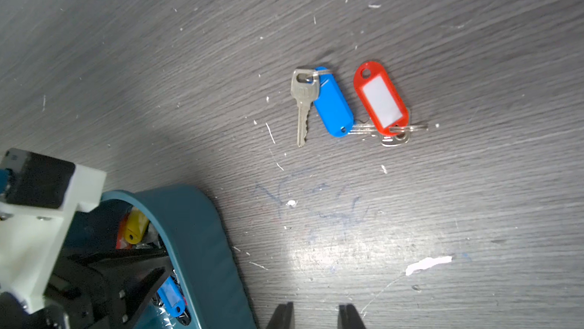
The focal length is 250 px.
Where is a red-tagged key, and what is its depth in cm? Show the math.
Pixel: (377, 93)
Endpoints: (361, 64), (396, 126)
Size in the image = sqrt((396 - 361)^2 + (126 - 64)^2) = 71 px
Physical size: about 4.5 cm
Distance = focal length * physical size / size in the image = 250 * 4.5 / 71 = 15.8 cm
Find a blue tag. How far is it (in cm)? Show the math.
Pixel: (332, 107)
Endpoints: (318, 112), (345, 99)
Size in the image = sqrt((345 - 318)^2 + (112 - 99)^2) = 30 px
Physical size: about 2.1 cm
Distance = focal length * physical size / size in the image = 250 * 2.1 / 30 = 17.5 cm
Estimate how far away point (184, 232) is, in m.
0.196
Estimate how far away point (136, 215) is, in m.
0.257
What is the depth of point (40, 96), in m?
0.322
